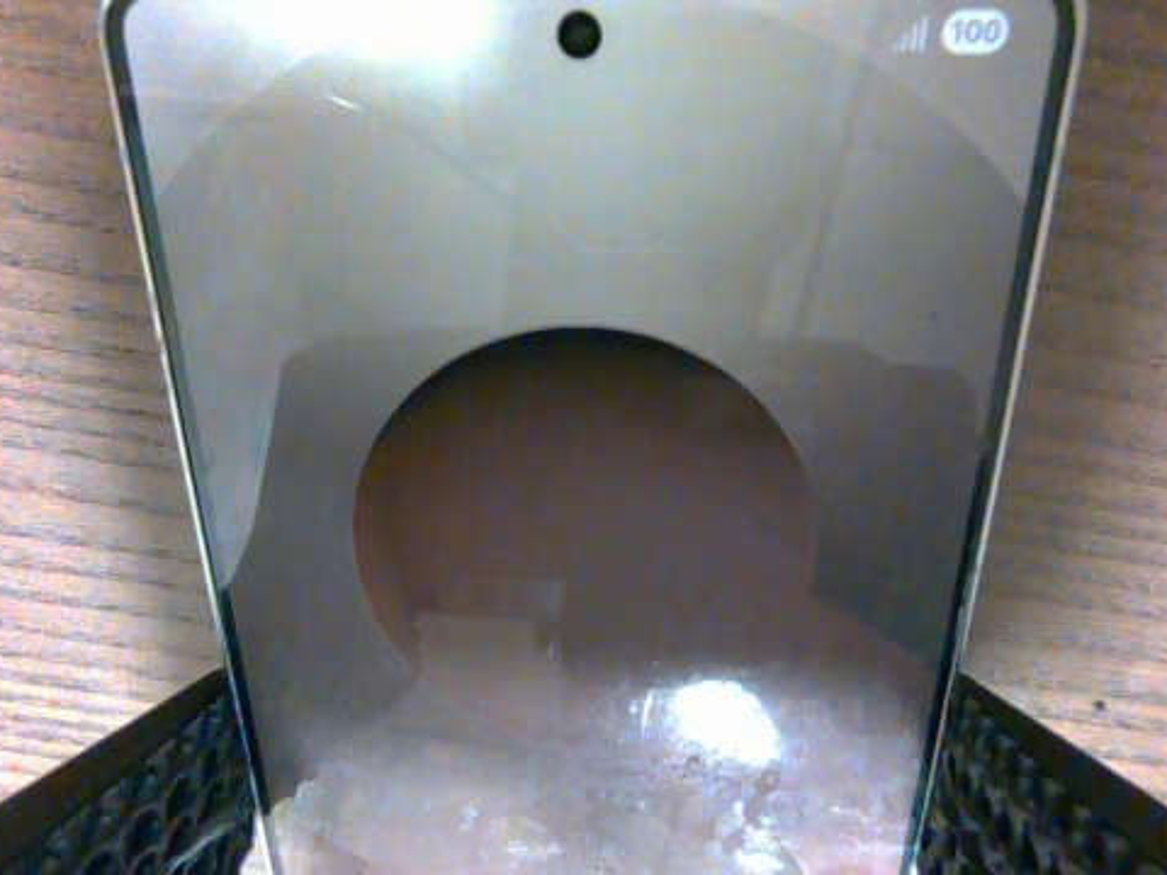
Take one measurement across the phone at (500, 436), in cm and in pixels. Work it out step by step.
True size ~ 7.5 cm
Opposite edges: (181, 436), (1005, 436)
Size in pixels = 1005 - 181 = 824 px
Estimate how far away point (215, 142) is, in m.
0.06
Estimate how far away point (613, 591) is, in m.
0.08
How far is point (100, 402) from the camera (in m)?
0.08
